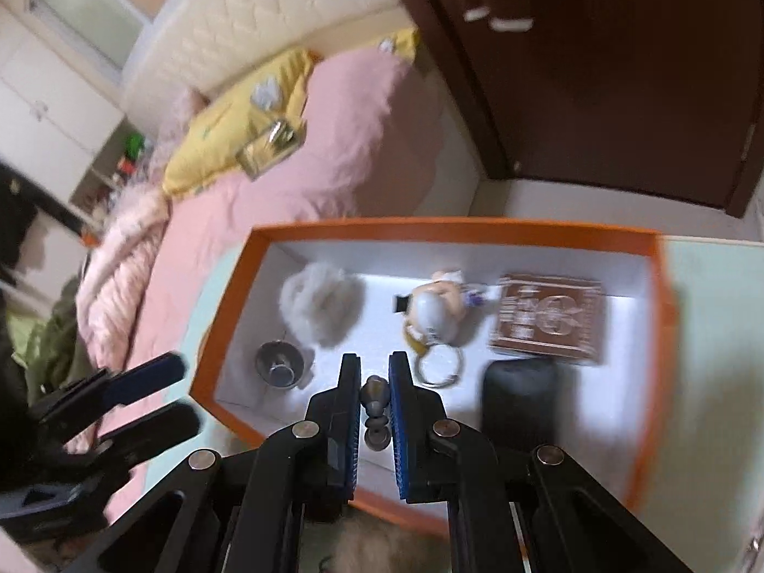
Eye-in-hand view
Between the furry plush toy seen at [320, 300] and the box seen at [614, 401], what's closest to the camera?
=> the box
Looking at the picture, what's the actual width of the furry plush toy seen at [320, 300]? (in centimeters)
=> 5.6 cm
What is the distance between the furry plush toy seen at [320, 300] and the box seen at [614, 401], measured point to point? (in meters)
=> 0.190 m
